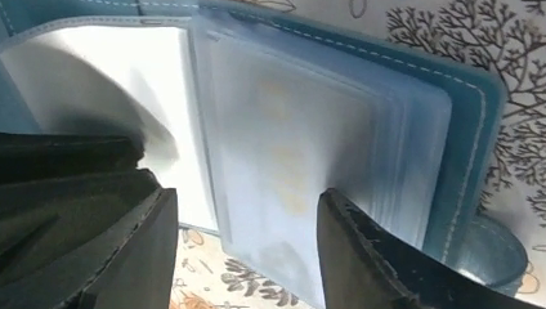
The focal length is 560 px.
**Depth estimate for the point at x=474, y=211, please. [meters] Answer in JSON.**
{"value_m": 0.14}

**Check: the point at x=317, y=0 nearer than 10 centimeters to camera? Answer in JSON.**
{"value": false}

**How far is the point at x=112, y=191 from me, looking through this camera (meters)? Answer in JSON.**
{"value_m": 0.18}

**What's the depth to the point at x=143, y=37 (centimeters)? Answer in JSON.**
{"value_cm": 16}

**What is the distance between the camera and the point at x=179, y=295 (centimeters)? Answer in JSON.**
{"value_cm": 29}

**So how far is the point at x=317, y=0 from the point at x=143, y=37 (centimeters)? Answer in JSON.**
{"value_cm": 6}

